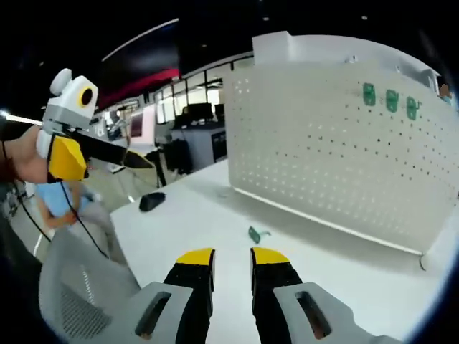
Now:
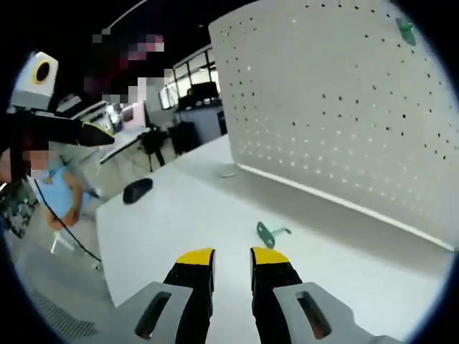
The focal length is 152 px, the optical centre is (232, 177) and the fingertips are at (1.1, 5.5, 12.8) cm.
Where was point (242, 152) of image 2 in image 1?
[237, 178]
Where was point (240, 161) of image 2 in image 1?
[236, 185]
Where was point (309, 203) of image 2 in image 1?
[293, 220]
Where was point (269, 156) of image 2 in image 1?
[259, 183]
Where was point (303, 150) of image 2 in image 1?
[289, 180]
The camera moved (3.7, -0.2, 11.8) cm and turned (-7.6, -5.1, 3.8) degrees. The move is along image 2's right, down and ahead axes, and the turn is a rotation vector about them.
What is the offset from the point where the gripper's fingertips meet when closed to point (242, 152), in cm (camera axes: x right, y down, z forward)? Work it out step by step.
In image 1: (237, 178)
Lens distortion: small
Without the rotation = (237, 178) rotated by (7.6, 5.1, -3.8) degrees = (250, 157)
Shift in x = 250 − 242 = 8 px, too small to triangulate
Estimated depth ≈ 35.2 cm
Right of the camera = (x − centre x) × depth / focal length = (242 − 232) × 35.2 / 152 = 2.3 cm
Down from the camera = (y − centre y) × depth / focal length = (152 − 177) × 35.2 / 152 = -5.8 cm
Offset = (right, down, depth) − fingertips = (2.3, -5.8, 35.2) − (1.1, 5.5, 12.8) = (1.2, -11.3, 22.4) cm
Between the fingers? no
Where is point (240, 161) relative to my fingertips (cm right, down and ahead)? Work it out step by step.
In image 1: (236, 185)
Lens distortion: small
Without the rotation = (236, 185) rotated by (7.6, 5.1, -3.8) degrees = (249, 164)
Shift in x = 249 − 240 = 9 px, too small to triangulate
Estimated depth ≈ 37.4 cm
Right of the camera = (x − centre x) × depth / focal length = (240 − 232) × 37.4 / 152 = 2.0 cm
Down from the camera = (y − centre y) × depth / focal length = (161 − 177) × 37.4 / 152 = -3.9 cm
Offset = (right, down, depth) − fingertips = (2.0, -3.9, 37.4) − (1.1, 5.5, 12.8) = (0.9, -9.4, 24.6) cm
Between the fingers? no
